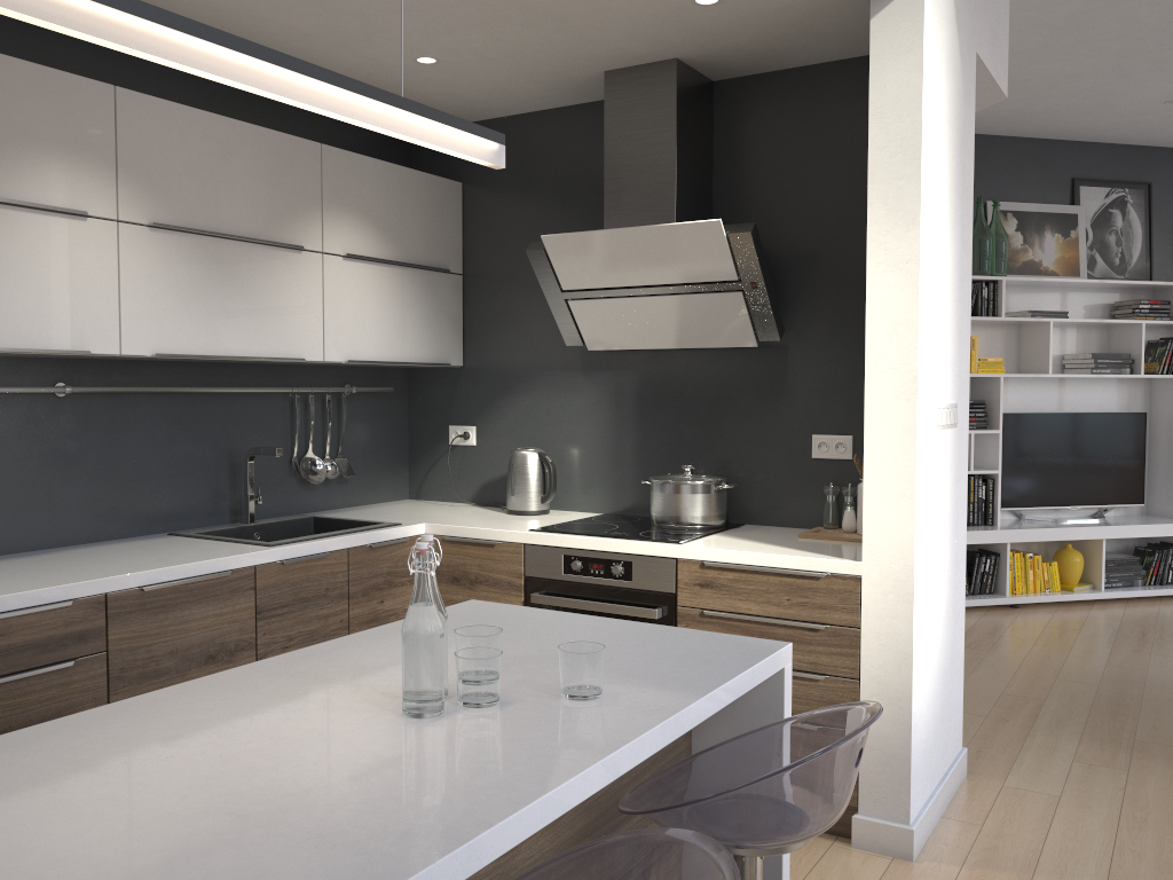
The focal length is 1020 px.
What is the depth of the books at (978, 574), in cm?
636.9
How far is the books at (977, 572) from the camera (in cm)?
639.9
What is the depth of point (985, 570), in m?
6.371
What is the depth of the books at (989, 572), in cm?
642.2
